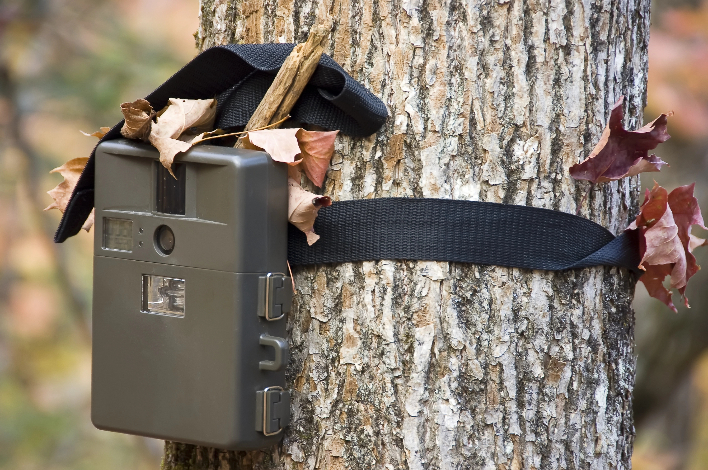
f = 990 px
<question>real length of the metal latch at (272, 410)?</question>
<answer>3.7cm</answer>
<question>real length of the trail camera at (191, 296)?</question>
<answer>21.5cm</answer>
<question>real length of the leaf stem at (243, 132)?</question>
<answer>7.5cm</answer>
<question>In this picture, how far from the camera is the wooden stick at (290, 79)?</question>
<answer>74.4cm</answer>
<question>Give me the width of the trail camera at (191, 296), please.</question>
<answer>14.7cm</answer>
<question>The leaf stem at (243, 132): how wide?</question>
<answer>0.2cm</answer>
